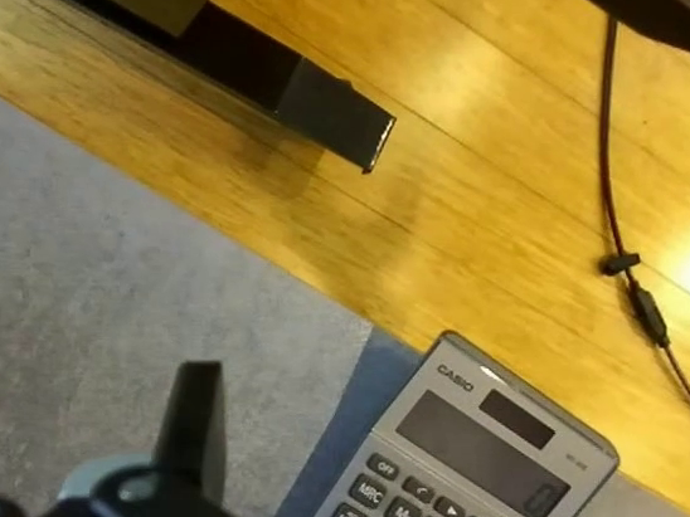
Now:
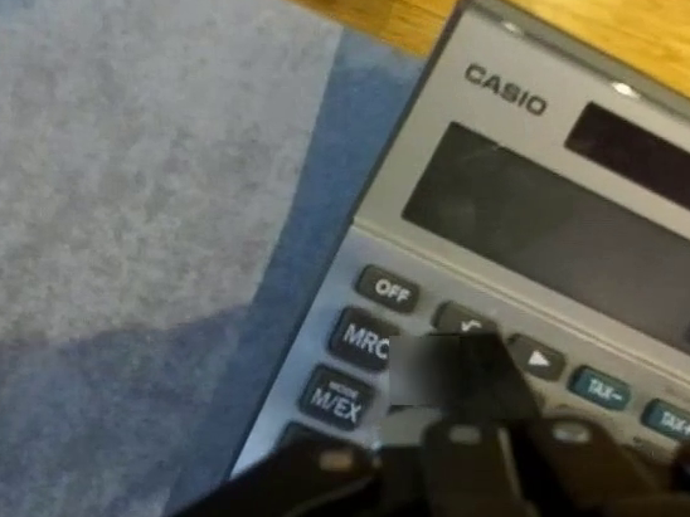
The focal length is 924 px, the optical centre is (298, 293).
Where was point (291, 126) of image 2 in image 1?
[340, 373]
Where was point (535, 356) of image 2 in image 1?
[450, 509]
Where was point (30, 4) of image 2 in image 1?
[221, 295]
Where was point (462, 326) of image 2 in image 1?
[417, 490]
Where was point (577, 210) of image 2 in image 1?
[479, 438]
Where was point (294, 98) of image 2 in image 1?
[344, 359]
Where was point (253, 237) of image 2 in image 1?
[312, 428]
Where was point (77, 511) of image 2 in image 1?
out of view
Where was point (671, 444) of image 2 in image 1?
out of view
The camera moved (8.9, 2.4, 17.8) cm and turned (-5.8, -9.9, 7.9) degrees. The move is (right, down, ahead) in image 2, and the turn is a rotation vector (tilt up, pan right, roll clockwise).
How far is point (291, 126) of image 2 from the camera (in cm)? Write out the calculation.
In image 1: (340, 373)
Lens distortion: small
Corrected for the turn = (340, 373) rotated by (5.8, 9.9, -7.9) degrees = (507, 262)
Disparity in x = 507 - 291 = 216 px
Pixels from centre = 507 - 298 = 209 px
Depth = (focal length × move right - pixels from centre × move ahead) / disparity = (924 × 8.9 - 209 × 17.8) / 216 = (8223.6 - 3720.2) / 216 = 4503.4 / 216 = 20.8 cm
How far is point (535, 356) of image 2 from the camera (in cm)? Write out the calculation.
In image 1: (450, 509)
Lens distortion: small
Corrected for the turn = (450, 509) rotated by (5.8, 9.9, -7.9) degrees = (639, 386)
Disparity in x = 639 - 535 = 104 px
Pixels from centre = 639 - 298 = 341 px
Depth = (focal length × move right - pixels from centre × move ahead) / disparity = (924 × 8.9 - 341 × 17.8) / 104 = (8223.6 - 6069.8) / 104 = 2153.8 / 104 = 20.7 cm
